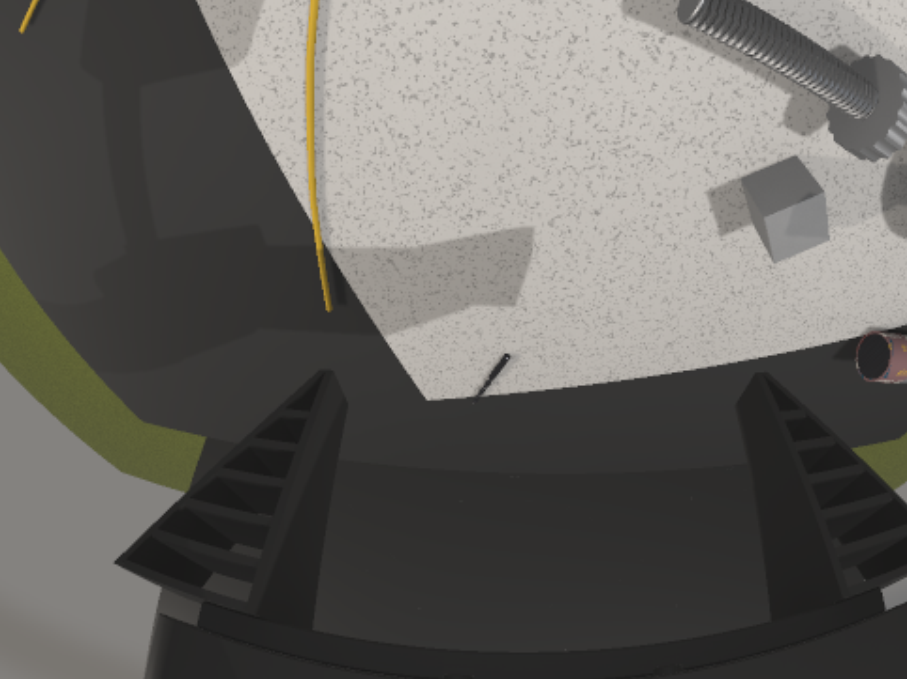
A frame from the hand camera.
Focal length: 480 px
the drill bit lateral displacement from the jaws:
left: 2.0 centimetres
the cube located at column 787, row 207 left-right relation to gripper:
right
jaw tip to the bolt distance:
12.5 centimetres
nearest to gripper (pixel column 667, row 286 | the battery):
pixel column 667, row 286
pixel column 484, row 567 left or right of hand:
left
